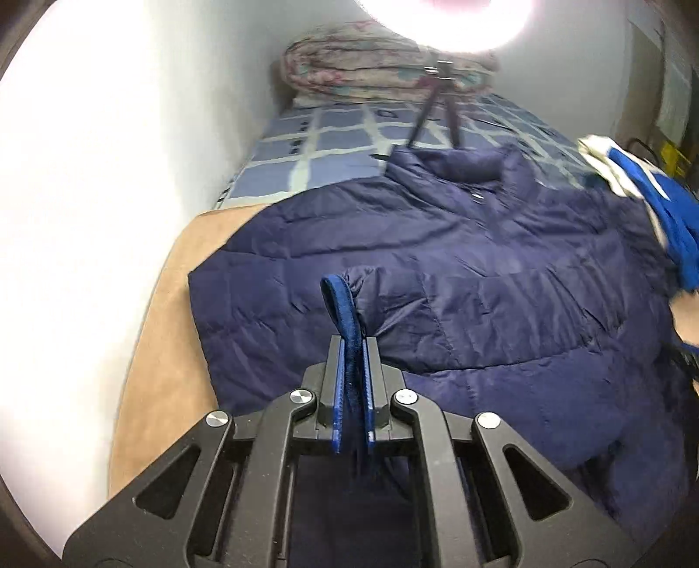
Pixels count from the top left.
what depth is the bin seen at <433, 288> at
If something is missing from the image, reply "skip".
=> skip
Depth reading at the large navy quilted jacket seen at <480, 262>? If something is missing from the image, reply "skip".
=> About 25.0 cm.
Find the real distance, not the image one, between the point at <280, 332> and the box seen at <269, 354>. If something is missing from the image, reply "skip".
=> skip
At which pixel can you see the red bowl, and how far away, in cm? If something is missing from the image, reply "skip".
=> skip
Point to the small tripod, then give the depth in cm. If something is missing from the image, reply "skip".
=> <451, 111>, 33.3 cm
